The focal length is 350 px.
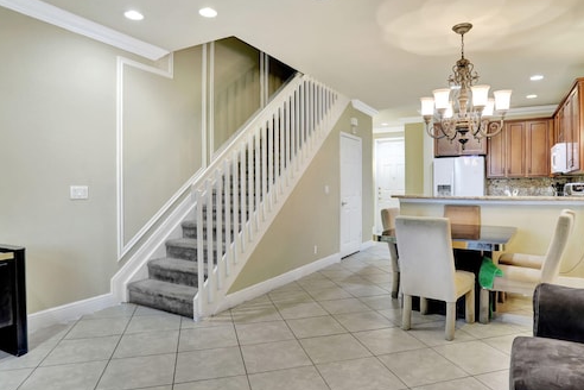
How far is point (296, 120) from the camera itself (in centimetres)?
453

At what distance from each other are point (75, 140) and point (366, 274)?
367cm

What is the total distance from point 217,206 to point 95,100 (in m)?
1.51

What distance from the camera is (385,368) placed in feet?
7.56

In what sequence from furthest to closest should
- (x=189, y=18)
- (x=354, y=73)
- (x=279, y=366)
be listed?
1. (x=354, y=73)
2. (x=189, y=18)
3. (x=279, y=366)

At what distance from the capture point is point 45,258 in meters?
3.13

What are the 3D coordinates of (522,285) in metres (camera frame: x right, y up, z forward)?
(1.93, -0.76, 2.78)

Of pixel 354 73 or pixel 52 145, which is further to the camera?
pixel 354 73

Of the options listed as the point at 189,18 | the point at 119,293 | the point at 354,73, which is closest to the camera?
the point at 189,18

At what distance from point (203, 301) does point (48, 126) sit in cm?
198

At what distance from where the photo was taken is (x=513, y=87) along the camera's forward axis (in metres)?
4.86

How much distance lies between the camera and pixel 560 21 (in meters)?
2.85

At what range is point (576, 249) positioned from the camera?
3.84 meters

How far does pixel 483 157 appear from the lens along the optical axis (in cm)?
643

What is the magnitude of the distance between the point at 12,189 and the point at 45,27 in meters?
1.36

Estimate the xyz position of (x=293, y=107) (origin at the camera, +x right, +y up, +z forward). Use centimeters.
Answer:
(4, 113, 446)

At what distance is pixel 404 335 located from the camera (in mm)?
2801

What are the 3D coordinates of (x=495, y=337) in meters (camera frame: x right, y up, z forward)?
(1.66, -1.15, 2.73)

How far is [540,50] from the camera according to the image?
11.4 feet

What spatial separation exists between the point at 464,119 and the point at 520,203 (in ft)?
5.49

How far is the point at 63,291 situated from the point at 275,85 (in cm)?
416

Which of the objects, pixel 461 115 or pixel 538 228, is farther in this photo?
pixel 538 228

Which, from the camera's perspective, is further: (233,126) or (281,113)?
(233,126)
